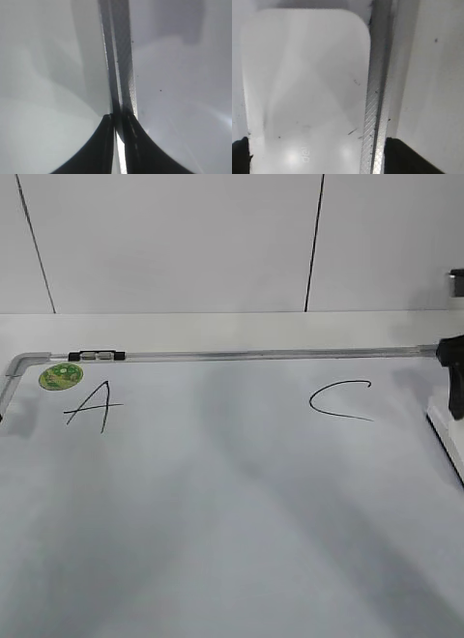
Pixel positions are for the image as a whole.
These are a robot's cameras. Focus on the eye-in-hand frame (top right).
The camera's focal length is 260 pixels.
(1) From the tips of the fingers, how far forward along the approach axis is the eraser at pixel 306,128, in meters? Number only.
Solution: 0.016
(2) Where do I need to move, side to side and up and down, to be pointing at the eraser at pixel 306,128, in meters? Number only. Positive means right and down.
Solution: (-0.004, -0.006)
